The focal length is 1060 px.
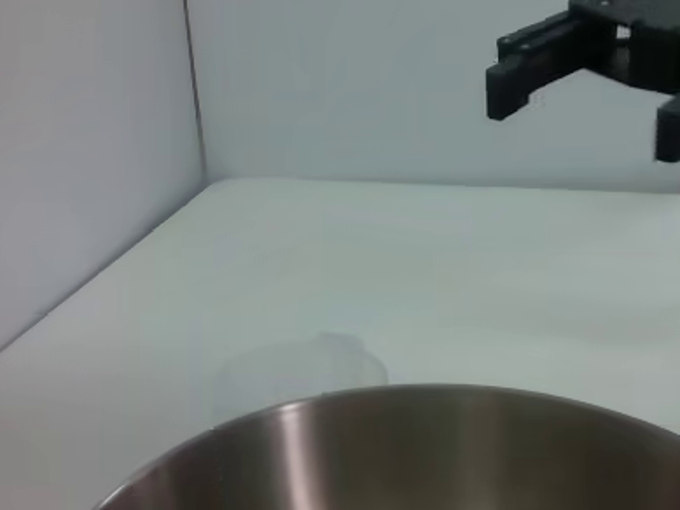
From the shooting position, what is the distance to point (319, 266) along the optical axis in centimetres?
72.4

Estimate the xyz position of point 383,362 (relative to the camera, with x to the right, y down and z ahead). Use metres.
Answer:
(0.024, 0.060, 0.591)

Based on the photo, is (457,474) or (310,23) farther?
(310,23)

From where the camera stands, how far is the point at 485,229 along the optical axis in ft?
2.515

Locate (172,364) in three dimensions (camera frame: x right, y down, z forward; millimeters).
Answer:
(-96, 62, 603)

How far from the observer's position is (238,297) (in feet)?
2.239

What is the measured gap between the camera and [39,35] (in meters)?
0.655

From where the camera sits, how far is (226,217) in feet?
2.699

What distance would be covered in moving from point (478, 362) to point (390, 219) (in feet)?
0.763

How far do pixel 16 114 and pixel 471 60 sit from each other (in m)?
0.350

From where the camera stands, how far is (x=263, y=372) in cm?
58.9

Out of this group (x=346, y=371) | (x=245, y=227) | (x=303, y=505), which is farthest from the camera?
(x=245, y=227)

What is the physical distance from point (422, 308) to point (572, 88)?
252mm

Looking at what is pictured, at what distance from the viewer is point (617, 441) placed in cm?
36.4

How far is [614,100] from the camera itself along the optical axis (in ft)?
2.632

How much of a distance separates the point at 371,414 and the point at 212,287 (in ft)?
1.068

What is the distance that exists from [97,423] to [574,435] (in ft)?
0.894

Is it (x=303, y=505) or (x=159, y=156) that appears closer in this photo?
(x=303, y=505)

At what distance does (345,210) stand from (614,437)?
0.477 metres

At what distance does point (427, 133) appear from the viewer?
851 mm

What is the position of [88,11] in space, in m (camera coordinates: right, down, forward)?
(-0.167, -0.161, 0.709)

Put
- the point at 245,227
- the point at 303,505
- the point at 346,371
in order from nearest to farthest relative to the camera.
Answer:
the point at 303,505 < the point at 346,371 < the point at 245,227

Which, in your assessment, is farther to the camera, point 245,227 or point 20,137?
point 245,227
